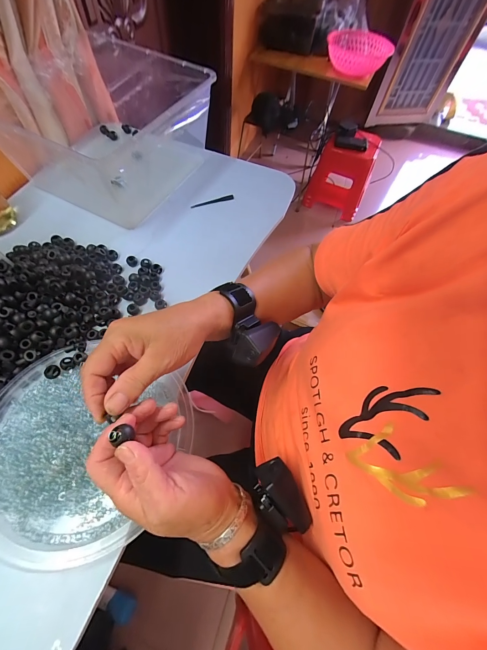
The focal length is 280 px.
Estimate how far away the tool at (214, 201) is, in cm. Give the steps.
Opposite edges: (190, 207), (234, 196)
Actual span across the line of sight ≈ 8.7 cm
Span in pixels = √((234 − 190)² + (207 − 196)²) = 45 px
Depth = focal length × actual span ÷ span in pixels = 280 × 8.7 ÷ 45 = 54.1 cm
